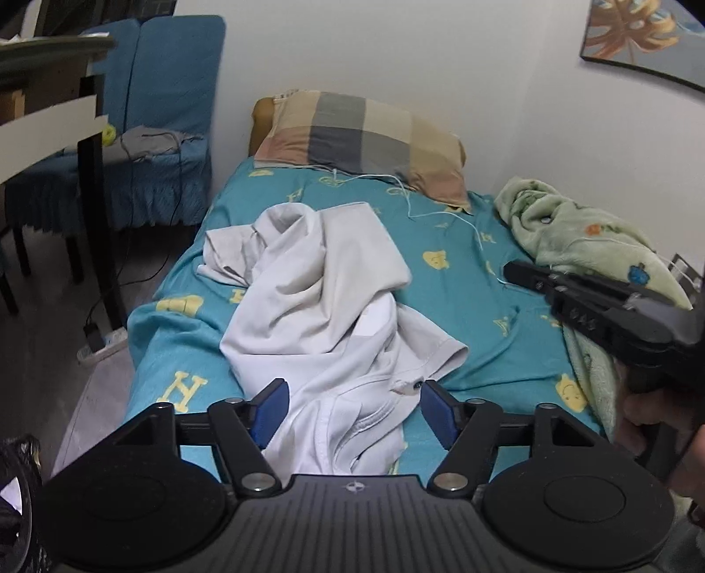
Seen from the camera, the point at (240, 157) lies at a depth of 118.6 cm.
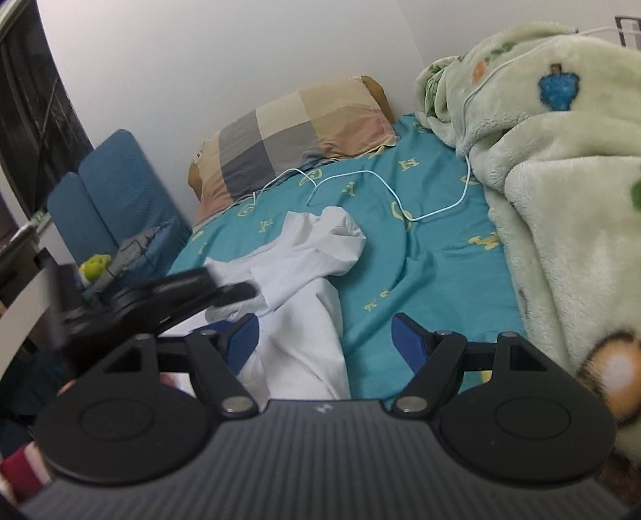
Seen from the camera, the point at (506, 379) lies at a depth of 5.8 cm.
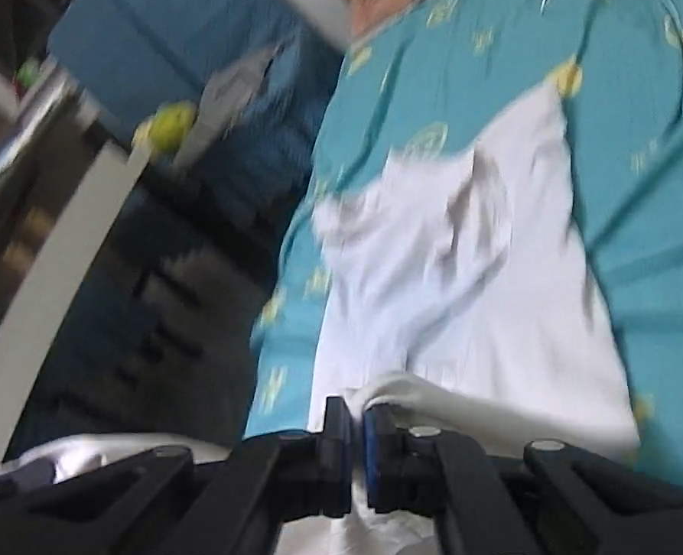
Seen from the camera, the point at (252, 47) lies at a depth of 148.7 cm.
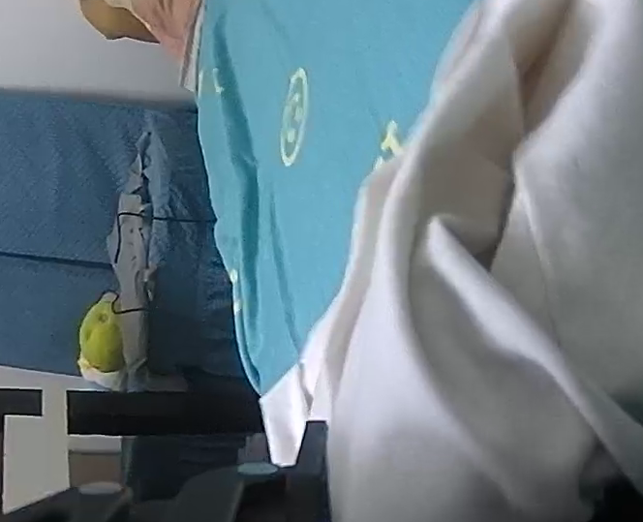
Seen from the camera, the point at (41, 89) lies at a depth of 136.5 cm.
